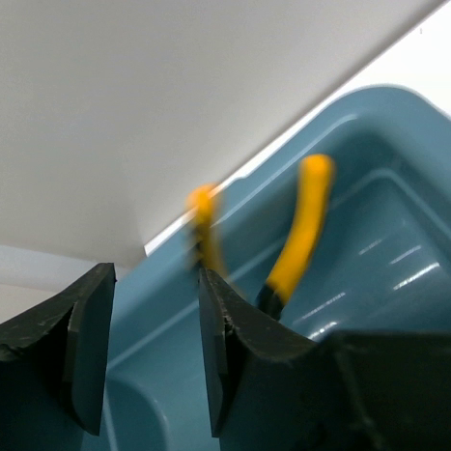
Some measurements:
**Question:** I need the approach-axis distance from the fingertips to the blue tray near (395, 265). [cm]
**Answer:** 3.7cm

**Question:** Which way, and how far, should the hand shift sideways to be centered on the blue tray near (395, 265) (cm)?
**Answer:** 13.0cm to the right

